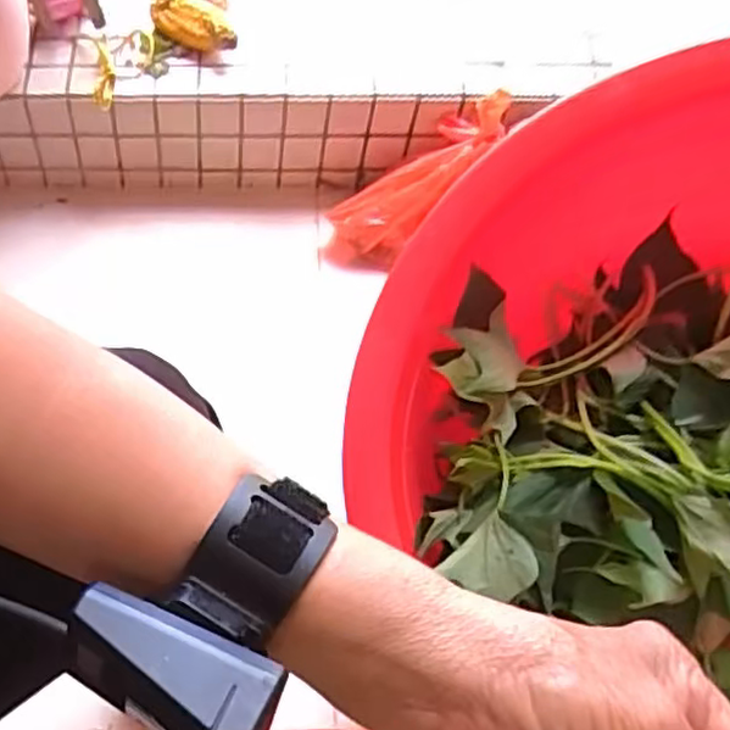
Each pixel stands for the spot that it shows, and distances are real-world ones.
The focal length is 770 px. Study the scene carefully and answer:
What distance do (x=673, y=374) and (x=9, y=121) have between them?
30.75 inches

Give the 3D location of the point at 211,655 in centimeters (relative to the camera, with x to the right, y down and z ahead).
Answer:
(-4.6, 8.7, 21.5)

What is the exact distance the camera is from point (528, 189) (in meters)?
0.45

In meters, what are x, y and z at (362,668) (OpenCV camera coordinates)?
(-0.002, 0.096, 0.233)

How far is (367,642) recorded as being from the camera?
0.23 m

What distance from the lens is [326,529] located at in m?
0.25

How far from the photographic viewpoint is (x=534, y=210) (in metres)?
0.46

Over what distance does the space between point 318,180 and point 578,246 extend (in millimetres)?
575

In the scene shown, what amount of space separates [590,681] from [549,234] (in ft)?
1.03

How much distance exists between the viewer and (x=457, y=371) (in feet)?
1.52

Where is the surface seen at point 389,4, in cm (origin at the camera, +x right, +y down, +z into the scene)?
(0.8, -45.0, 114.8)

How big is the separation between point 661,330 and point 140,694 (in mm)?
411

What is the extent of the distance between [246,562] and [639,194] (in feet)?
1.19

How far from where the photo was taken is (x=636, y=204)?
1.682 ft

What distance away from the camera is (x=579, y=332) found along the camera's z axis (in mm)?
545

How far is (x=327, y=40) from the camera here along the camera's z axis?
1.20 metres

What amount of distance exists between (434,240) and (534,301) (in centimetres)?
13.2

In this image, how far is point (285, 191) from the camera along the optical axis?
1.05 m
